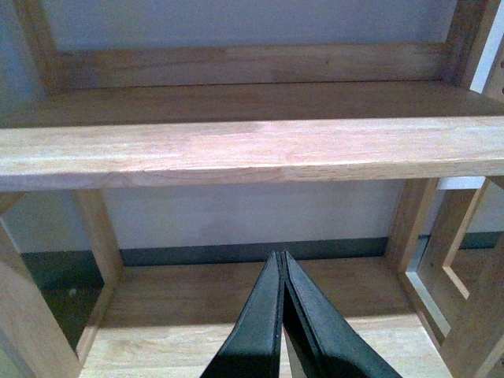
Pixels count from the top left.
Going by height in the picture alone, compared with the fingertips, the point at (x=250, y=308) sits lower.
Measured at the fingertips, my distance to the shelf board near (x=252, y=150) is 8 inches.
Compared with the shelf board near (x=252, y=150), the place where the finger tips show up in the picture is lower.
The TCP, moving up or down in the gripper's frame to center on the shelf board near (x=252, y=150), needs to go 2 inches down.
